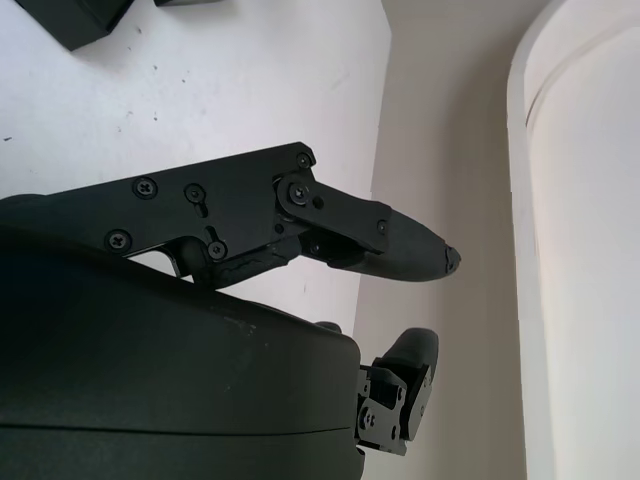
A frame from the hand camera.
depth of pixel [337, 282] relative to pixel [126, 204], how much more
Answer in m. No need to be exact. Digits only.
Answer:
0.50
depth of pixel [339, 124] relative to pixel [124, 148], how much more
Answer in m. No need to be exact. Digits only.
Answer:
0.32
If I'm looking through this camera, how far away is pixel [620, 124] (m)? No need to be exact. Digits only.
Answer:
0.65
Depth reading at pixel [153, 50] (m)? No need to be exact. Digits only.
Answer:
0.29
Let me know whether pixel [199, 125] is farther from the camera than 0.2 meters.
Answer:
Yes
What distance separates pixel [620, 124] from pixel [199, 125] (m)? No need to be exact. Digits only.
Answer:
0.68
